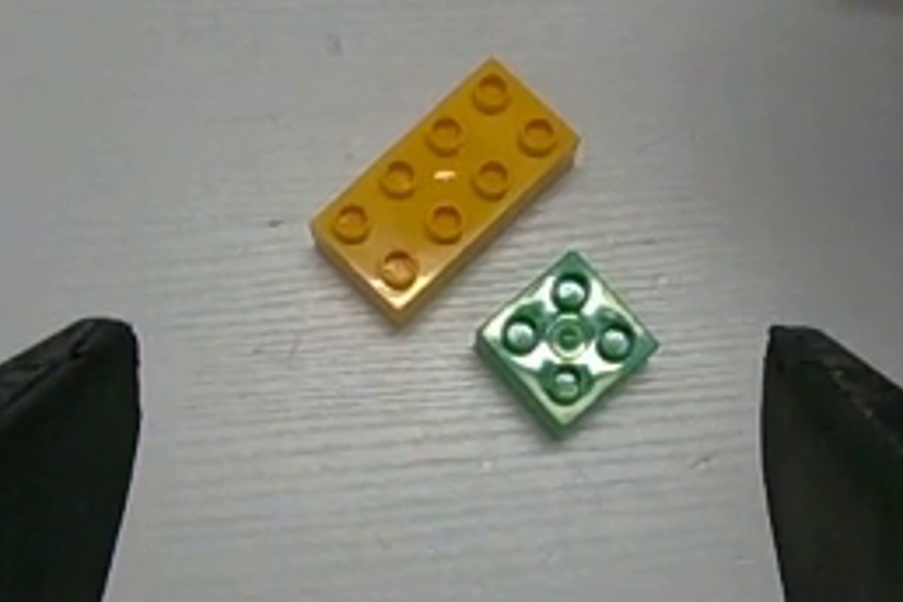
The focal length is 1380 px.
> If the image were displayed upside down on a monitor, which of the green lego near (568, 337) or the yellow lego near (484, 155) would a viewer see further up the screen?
The green lego.
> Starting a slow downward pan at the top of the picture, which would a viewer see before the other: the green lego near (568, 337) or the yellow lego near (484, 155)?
The yellow lego.
